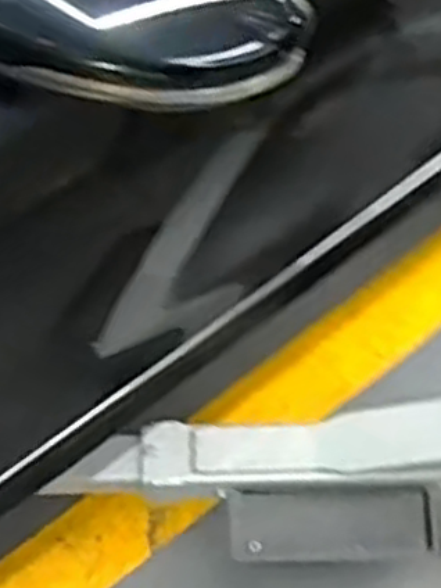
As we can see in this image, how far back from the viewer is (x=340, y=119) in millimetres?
1383

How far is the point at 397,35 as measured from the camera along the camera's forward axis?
1.349 meters

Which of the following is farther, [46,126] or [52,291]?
[52,291]

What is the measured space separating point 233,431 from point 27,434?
0.376 metres

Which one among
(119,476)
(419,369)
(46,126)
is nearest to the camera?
(46,126)

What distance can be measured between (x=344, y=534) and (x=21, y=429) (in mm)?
567

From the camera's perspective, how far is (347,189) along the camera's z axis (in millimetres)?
1435

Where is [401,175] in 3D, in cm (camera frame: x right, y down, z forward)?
(26.9, -17.2, 147.8)

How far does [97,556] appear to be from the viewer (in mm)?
1609

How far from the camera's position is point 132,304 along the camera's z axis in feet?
4.493

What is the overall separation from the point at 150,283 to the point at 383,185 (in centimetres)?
38.4

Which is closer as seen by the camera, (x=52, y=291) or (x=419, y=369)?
(x=52, y=291)

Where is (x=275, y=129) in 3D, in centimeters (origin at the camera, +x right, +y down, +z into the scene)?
(7.3, -21.9, 135.1)

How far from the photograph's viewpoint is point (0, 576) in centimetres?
156.3

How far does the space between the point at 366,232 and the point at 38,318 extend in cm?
57.6

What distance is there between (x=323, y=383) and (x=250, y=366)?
0.565 ft

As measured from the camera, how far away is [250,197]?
138.8 cm

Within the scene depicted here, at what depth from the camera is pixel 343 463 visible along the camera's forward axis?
4.750 ft

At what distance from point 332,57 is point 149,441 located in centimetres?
61.4

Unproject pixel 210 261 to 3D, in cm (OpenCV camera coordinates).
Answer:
(-1.6, -4.5, 140.0)

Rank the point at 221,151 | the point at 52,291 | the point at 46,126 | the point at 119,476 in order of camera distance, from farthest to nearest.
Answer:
the point at 119,476 → the point at 221,151 → the point at 52,291 → the point at 46,126

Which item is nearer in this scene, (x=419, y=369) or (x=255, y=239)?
(x=255, y=239)

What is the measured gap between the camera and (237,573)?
5.300 feet
